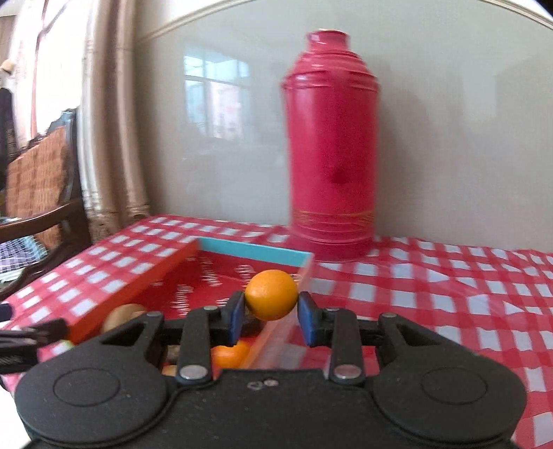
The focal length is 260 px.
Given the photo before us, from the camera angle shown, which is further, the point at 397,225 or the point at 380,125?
the point at 397,225

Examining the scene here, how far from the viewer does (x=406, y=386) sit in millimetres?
46

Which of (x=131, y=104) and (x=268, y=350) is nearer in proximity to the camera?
(x=268, y=350)

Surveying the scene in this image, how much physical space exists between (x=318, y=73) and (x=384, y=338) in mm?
336

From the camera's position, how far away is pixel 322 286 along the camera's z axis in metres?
0.335

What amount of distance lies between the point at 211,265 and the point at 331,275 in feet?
0.566

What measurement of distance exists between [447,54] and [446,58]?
1.0 centimetres

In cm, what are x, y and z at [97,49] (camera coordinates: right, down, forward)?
(-48.5, -49.1, 46.6)

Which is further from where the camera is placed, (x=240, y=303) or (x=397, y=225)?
(x=397, y=225)

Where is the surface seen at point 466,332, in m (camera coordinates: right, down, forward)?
(0.216, 0.118, 0.218)

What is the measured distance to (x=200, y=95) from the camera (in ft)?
1.834

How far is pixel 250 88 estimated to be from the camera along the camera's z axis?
0.509m

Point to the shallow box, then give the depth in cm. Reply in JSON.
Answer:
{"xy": [253, 250], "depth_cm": 33.4}

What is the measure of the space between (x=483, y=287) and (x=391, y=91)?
14.60 inches

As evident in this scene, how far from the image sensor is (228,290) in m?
0.332

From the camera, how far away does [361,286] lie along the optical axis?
1.078 feet

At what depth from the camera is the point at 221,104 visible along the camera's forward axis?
547 millimetres

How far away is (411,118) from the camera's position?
41.1 cm
